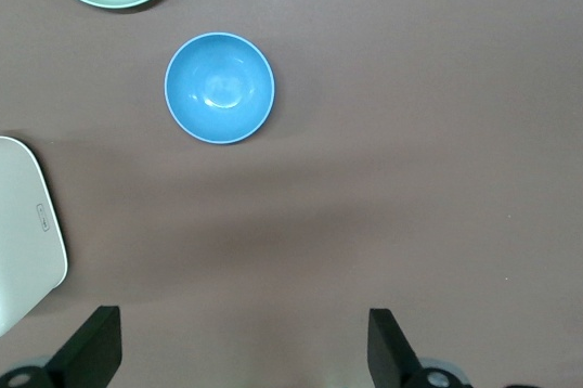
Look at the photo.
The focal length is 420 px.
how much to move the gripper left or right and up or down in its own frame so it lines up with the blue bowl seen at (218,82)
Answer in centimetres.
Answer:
Left 6.2 centimetres; up 12.7 centimetres
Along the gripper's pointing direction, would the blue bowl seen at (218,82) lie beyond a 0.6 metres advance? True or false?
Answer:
False
